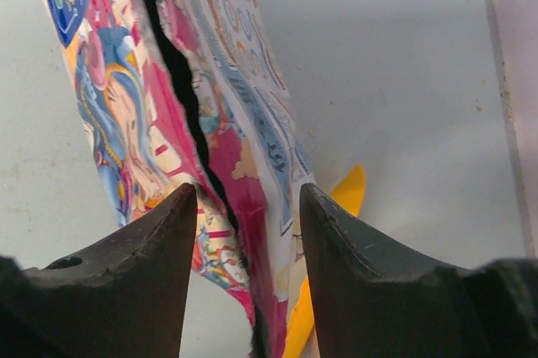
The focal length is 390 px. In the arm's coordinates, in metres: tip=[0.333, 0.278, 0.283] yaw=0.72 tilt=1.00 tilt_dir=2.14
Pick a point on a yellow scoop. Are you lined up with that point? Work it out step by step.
Yellow scoop: at (348, 193)
Where the gripper would land if it went straight down: (246, 190)
Offset right in the image ≈ 0.160 m
Offset up in the image ≈ -0.007 m
Image right, in the arm's axes = (cos(yaw), sin(yaw)) = (cos(0.72), sin(0.72)) = (0.752, 0.659)
Image up, in the arm's axes = (-sin(yaw), cos(yaw)) = (-0.659, 0.752)
Move = offset right × image right + offset up × image up = 0.160 × (0.752, 0.659) + (-0.007) × (-0.659, 0.752) = (0.125, 0.100) m
New position = tip + move = (0.333, 0.278) + (0.125, 0.100) = (0.458, 0.378) m
Length of the move = √(0.125² + 0.100²) = 0.160 m
Lined up (within 0.02 m)? 0.160 ≥ 0.02, so no
